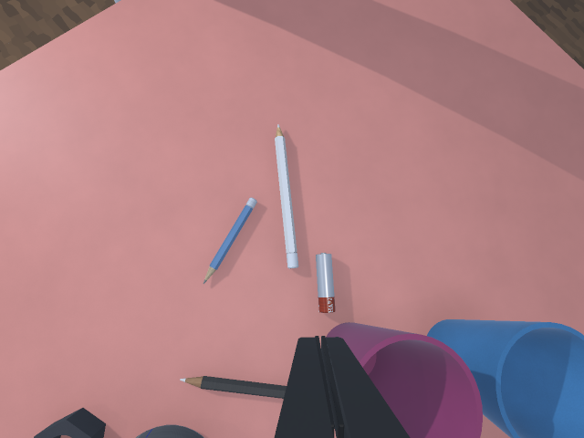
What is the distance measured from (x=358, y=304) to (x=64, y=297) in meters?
0.250

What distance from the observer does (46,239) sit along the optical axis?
250mm

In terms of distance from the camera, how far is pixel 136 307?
0.247m

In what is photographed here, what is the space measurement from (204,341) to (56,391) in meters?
0.117

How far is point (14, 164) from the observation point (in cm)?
26.0

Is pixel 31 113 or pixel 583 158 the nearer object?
pixel 31 113

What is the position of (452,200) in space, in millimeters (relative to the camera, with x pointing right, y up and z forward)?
(161, 19, 294)

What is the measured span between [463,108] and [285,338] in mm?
301

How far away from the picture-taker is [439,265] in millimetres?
280

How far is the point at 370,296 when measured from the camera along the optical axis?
268 millimetres

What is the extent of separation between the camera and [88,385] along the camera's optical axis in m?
0.233

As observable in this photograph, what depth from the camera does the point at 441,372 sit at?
0.174m

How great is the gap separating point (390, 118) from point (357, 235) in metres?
0.131

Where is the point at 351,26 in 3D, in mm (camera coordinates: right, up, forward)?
(66, 213, 322)

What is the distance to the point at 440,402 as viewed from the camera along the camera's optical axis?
0.175 metres

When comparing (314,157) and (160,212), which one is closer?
(160,212)

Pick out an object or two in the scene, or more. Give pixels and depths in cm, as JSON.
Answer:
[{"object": "cup", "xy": [418, 380], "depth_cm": 19.7}, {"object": "pencil", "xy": [231, 237], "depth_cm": 25.9}, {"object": "battery", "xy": [325, 283], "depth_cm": 25.2}]

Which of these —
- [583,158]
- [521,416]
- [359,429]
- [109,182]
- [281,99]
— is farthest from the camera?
[583,158]
